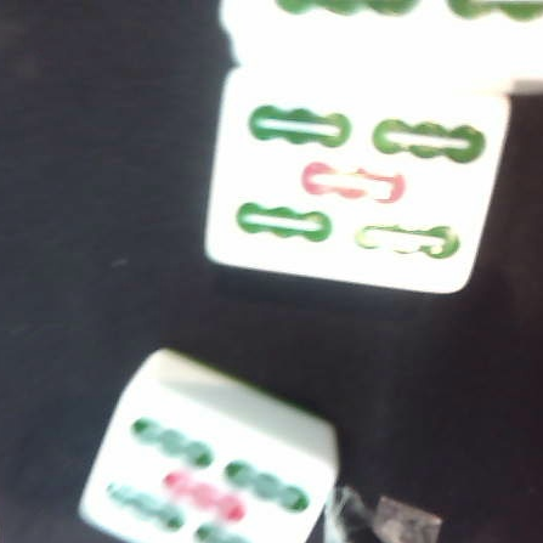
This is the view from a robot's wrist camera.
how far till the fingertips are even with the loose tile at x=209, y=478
13 millimeters
